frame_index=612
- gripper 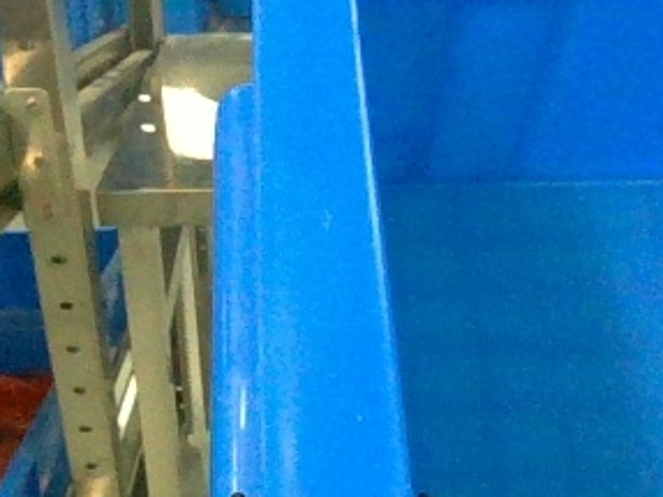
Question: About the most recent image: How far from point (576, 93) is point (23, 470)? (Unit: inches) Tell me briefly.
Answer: approx 33.4 inches

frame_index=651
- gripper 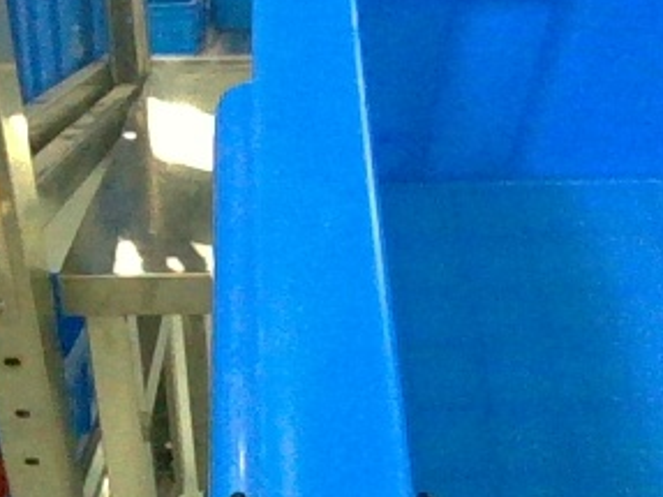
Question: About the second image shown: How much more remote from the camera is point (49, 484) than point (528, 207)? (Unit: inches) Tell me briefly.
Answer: About 16.8 inches further away.

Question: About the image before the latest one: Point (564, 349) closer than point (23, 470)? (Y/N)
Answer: Y

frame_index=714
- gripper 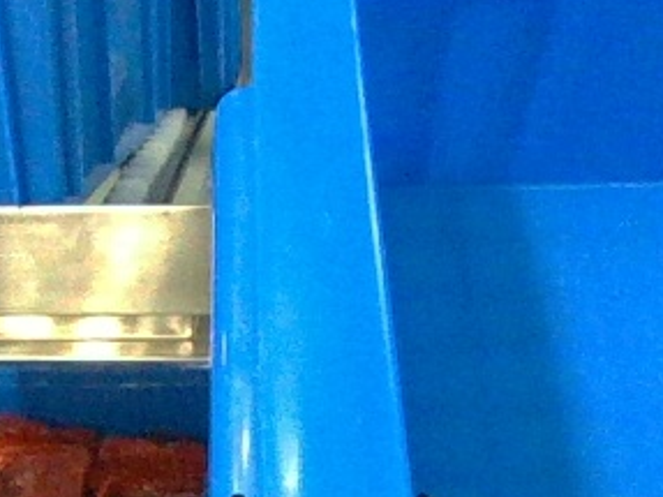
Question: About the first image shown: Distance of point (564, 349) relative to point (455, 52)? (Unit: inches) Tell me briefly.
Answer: I'd say 3.7 inches.

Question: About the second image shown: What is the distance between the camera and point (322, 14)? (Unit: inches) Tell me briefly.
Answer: I'd say 5.0 inches.

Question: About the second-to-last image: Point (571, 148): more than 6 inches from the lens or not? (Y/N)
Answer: Y

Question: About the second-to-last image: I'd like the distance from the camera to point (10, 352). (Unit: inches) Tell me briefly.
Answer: Roughly 25.9 inches from the viewpoint.

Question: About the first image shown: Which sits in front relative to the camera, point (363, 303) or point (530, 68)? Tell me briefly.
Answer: Point (363, 303) sits closer.

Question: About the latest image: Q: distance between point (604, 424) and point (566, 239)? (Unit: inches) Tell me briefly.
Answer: Roughly 2.5 inches.

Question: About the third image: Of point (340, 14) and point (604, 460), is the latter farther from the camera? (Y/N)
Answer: Y

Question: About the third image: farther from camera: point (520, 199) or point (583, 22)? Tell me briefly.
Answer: Point (520, 199).

